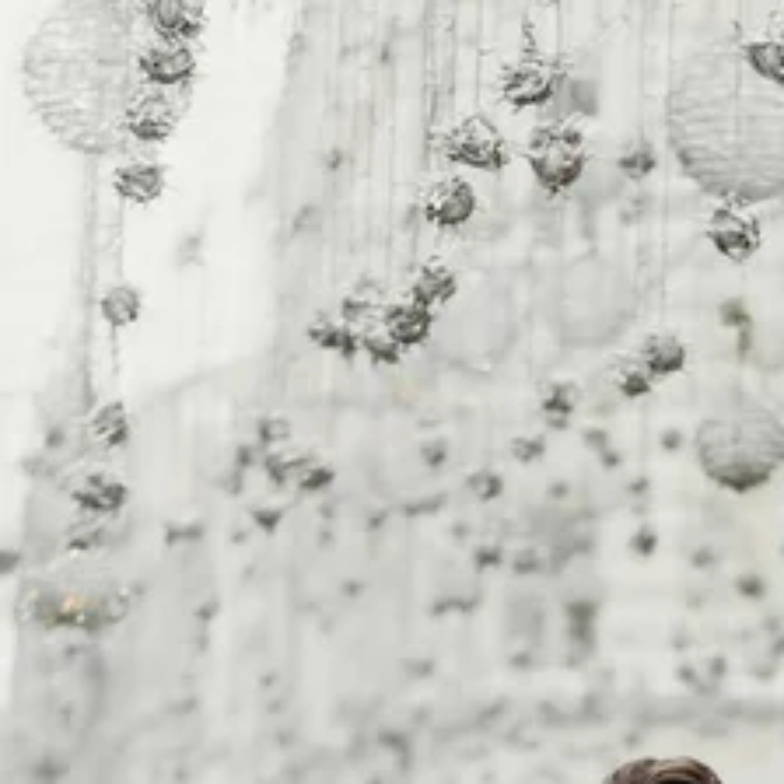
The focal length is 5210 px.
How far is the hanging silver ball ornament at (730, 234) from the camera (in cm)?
1218.6
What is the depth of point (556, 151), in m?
11.443
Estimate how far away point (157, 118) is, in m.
10.780
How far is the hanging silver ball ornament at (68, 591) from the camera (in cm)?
1433.4
